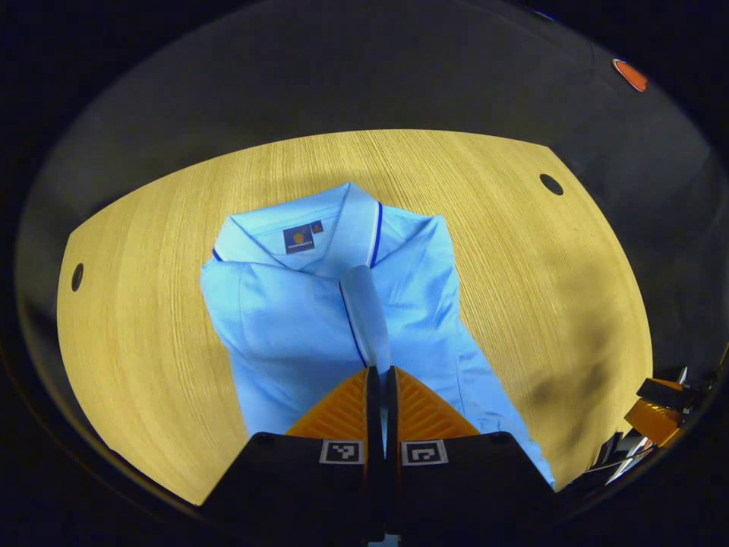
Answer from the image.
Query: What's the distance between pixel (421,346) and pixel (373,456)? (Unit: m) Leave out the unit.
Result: 0.139
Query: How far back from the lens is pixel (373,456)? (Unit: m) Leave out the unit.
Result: 0.064
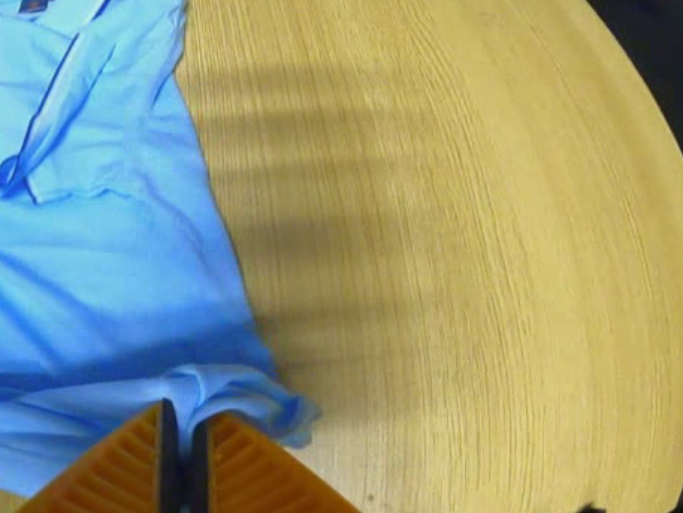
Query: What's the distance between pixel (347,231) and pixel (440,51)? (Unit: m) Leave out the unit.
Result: 0.179
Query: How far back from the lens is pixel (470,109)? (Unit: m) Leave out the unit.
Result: 0.305
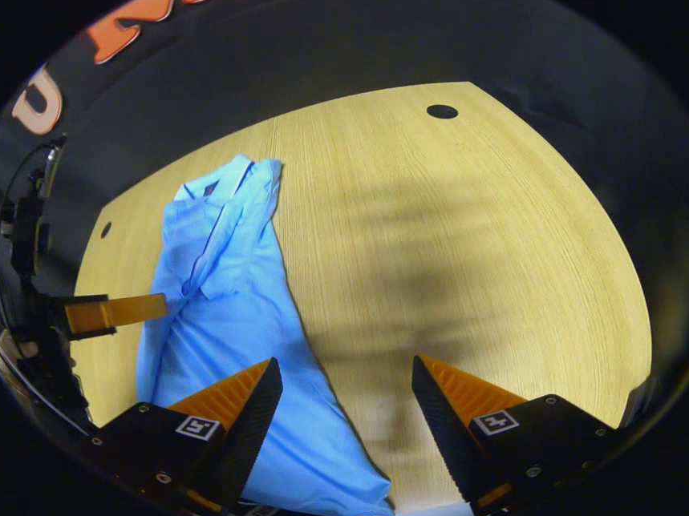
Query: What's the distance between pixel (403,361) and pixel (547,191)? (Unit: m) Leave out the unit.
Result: 0.259
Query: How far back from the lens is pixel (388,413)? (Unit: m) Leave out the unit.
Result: 0.167
